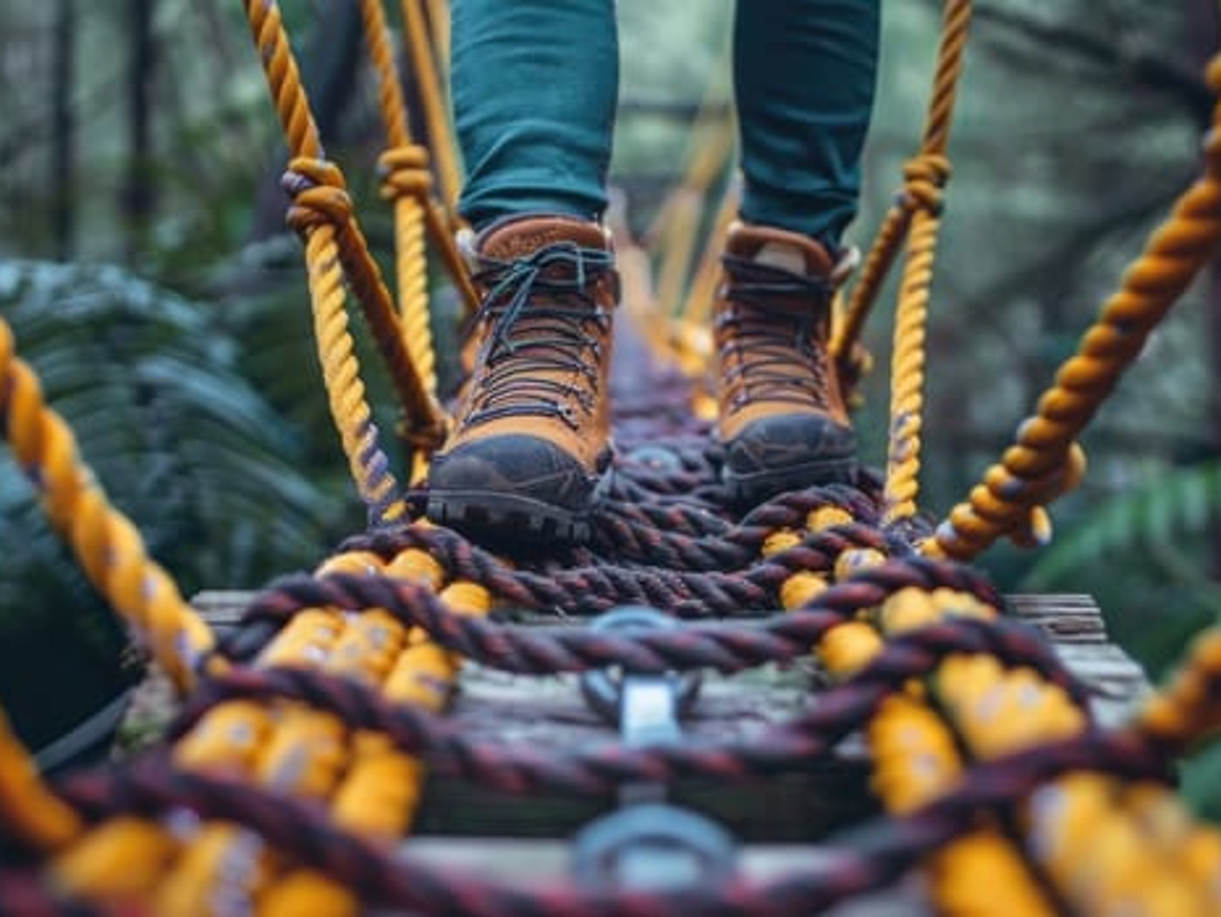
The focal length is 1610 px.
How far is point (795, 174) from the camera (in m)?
1.285
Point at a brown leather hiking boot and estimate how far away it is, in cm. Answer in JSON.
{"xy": [533, 386], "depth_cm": 107.1}
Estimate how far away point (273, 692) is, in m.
0.690
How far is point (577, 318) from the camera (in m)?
1.121
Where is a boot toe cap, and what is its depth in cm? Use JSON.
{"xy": [514, 472], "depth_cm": 100.2}
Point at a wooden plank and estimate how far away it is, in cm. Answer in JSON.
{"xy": [711, 716], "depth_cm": 80.5}
